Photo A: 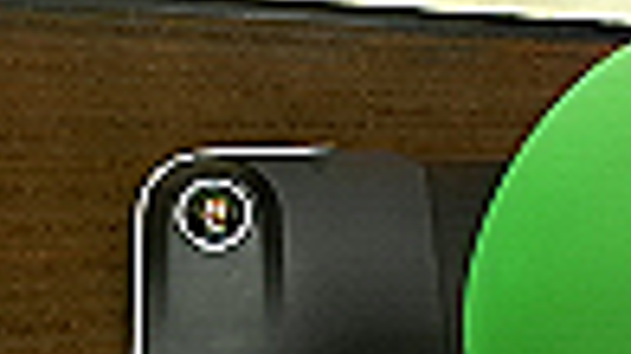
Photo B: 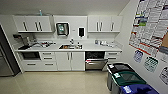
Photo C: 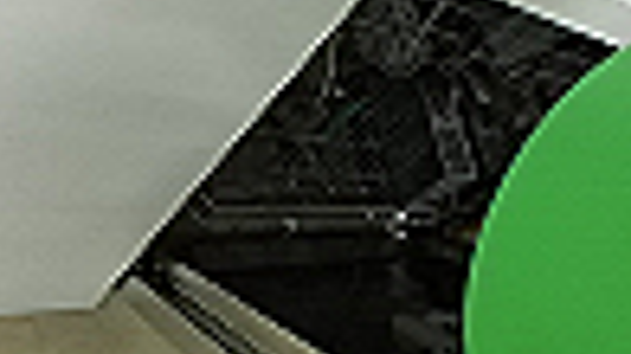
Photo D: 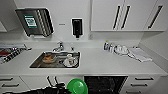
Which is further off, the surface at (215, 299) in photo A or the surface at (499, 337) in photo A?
The surface at (215, 299) in photo A, it's more distant.

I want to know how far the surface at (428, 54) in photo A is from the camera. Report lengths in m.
Maybe 0.801 m.

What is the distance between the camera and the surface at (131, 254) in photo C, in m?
It's about 0.710 m away.

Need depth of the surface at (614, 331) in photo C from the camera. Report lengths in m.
Roughly 0.072 m from the viewpoint.

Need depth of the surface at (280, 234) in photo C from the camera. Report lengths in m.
Around 0.941 m.

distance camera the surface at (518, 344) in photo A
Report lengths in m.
0.126 m.

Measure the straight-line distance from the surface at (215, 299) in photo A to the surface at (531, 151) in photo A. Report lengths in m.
It comes to 0.335 m.

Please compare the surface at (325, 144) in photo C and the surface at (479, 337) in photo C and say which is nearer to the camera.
That's the surface at (479, 337) in photo C.

